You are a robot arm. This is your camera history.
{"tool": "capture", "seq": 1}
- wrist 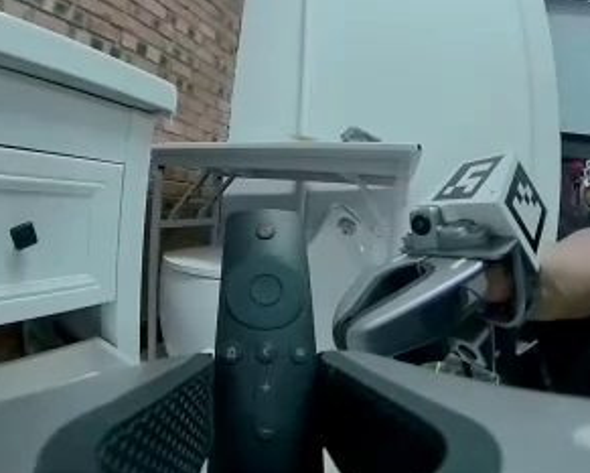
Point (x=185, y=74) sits 41.1 inches from the camera.
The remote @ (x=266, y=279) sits 4.8 inches from the camera.
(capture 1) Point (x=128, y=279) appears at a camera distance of 18.1 inches.
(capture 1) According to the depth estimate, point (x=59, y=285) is 13.8 inches from the camera.
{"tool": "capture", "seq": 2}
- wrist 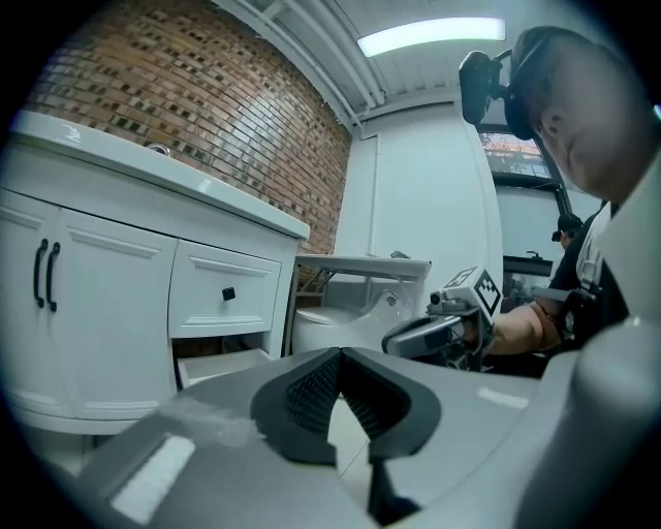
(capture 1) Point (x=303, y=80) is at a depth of 45.3 inches.
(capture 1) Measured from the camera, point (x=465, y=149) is 38.1 inches away.
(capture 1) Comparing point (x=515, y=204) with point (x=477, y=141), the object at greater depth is point (x=477, y=141).
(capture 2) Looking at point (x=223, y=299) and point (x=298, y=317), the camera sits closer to point (x=223, y=299).
